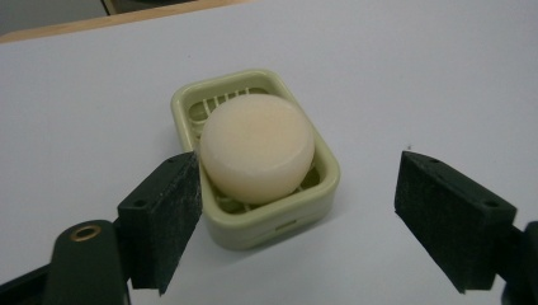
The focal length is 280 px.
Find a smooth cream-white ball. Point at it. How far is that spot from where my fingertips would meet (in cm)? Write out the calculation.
Where the fingertips would meet: at (292, 170), depth ≈ 11.4 cm
Smooth cream-white ball: at (256, 141), depth ≈ 15.4 cm
Forward = object depth - fingertip depth = 15.4 - 11.4 = 4.0 cm
Right of the fingertips ≈ -1.6 cm
Down from the fingertips ≈ -1.4 cm
Total distance = √(forward² + right² + down²) = √(4.0² + (-1.6)² + (-1.4)²) = 4.5 cm
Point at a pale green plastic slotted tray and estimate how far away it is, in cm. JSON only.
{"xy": [244, 225], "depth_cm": 14.5}
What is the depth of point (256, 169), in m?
0.147
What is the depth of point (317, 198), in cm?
15.6
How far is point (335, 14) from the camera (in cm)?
34.3
